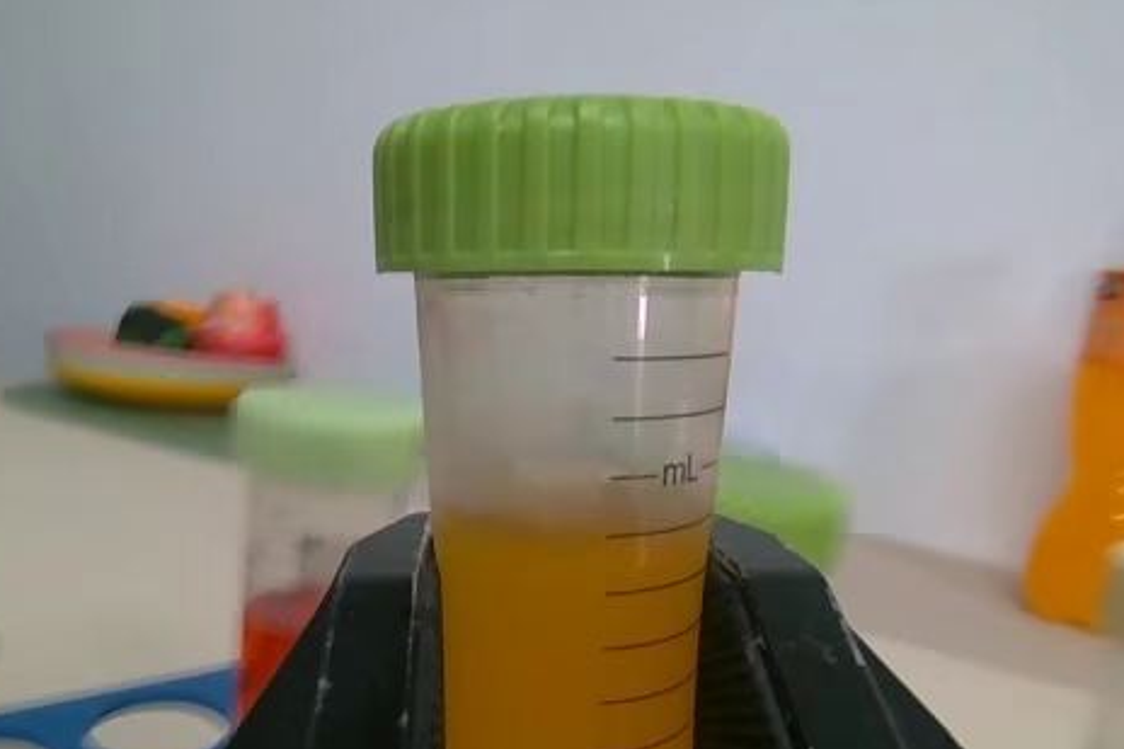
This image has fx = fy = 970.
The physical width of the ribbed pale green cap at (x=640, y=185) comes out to 0.012 m.
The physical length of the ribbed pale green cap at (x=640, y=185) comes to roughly 0.032 m.
